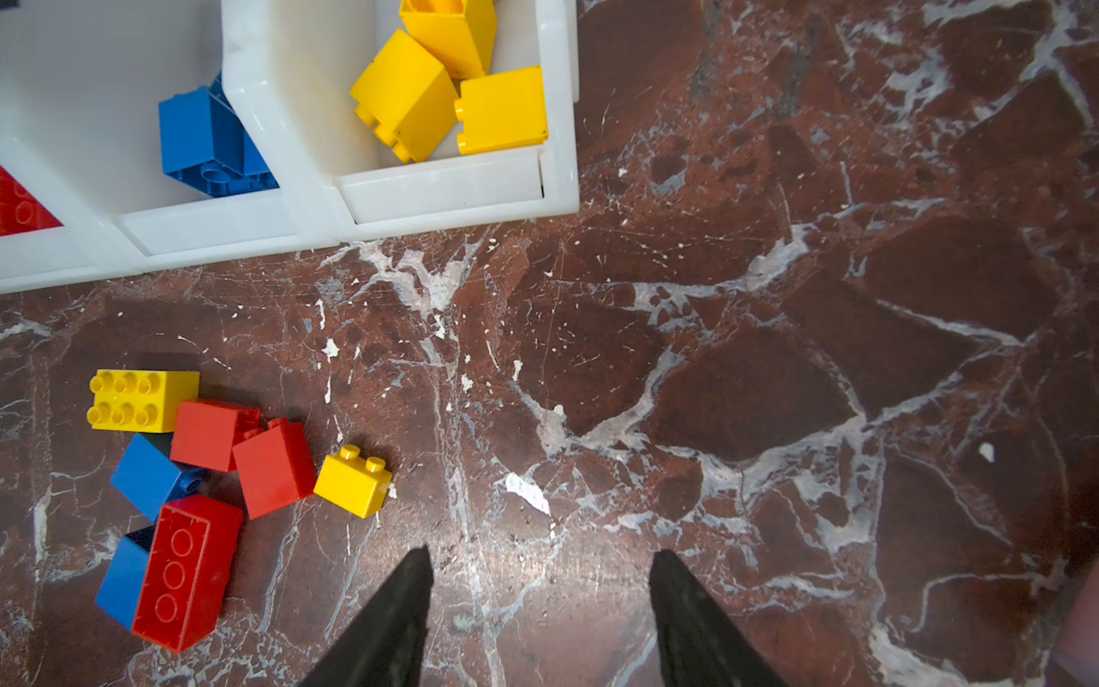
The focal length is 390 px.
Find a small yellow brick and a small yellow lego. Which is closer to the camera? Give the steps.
Small yellow brick: at (352, 482), depth ≈ 19.6 cm
Small yellow lego: at (139, 397), depth ≈ 21.7 cm
Depths: 19.6 < 21.7
Closer to the camera: small yellow brick
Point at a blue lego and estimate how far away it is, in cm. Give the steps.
Pixel: (150, 480)
Endpoints: (128, 446), (181, 498)
Size in the image = sqrt((181 - 128)^2 + (498 - 446)^2) = 74 px
Real size ≈ 4.2 cm
Depth = focal length * real size / size in the image = 390 * 4.2 / 74 = 22.1 cm
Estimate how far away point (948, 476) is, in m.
0.17
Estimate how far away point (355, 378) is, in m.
0.22
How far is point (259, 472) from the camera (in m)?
0.20
